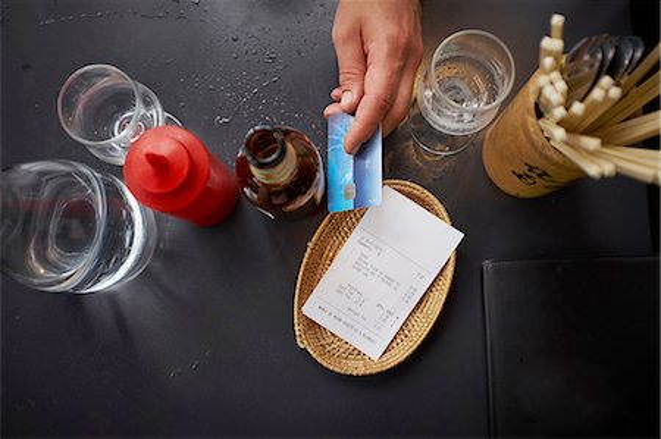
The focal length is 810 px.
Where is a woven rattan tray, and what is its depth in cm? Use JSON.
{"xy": [322, 263], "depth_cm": 70.7}
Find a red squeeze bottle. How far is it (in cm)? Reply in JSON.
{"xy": [179, 176], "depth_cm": 62.2}
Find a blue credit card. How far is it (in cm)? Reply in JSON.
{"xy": [353, 169], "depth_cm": 66.4}
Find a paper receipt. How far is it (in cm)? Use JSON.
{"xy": [382, 273], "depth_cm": 69.3}
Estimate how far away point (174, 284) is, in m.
0.71
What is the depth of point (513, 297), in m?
0.67
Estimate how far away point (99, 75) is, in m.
0.70
